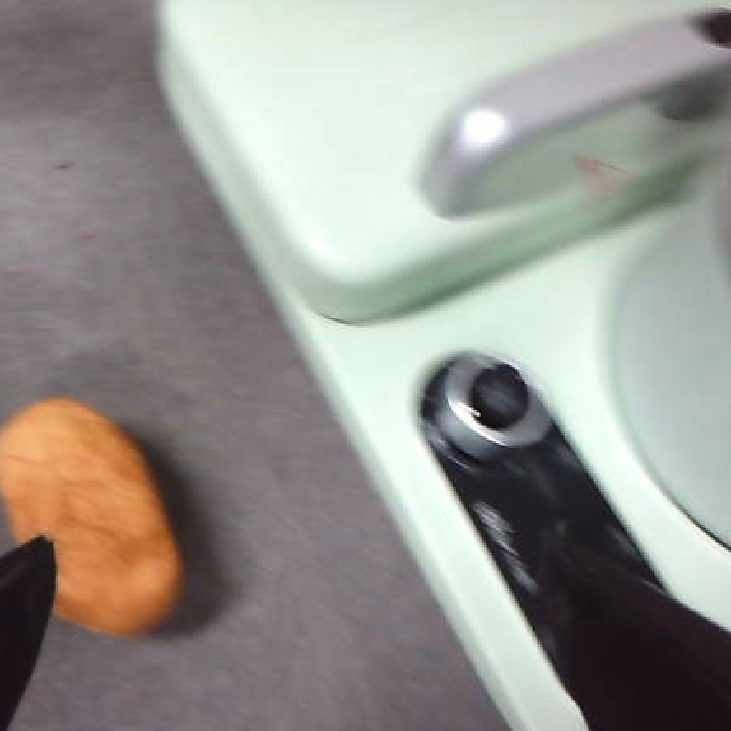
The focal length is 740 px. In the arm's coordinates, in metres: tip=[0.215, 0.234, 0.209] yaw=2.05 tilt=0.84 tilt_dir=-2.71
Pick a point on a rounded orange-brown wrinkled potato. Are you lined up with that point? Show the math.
Rounded orange-brown wrinkled potato: pixel (84, 512)
Where the gripper would land if lowered straight down: (269, 671)
Offset right in the image ≈ -0.065 m
Offset up in the image ≈ 0.045 m
Image right, in the arm's axes = (cos(yaw), sin(yaw)) = (cos(2.05), sin(2.05)) = (-0.461, 0.887)
Image up, in the arm's axes = (-sin(yaw), cos(yaw)) = (-0.887, -0.461)
Move = offset right × image right + offset up × image up = -0.065 × (-0.461, 0.887) + 0.045 × (-0.887, -0.461) = (-0.010, -0.078) m
Goal = tip + move = (0.215, 0.234) + (-0.010, -0.078) = (0.205, 0.156) m
Distance to move = √((-0.010)² + (-0.078)²) = 0.079 m
Lined up (within 0.02 m)? 0.079 ≥ 0.02, so no
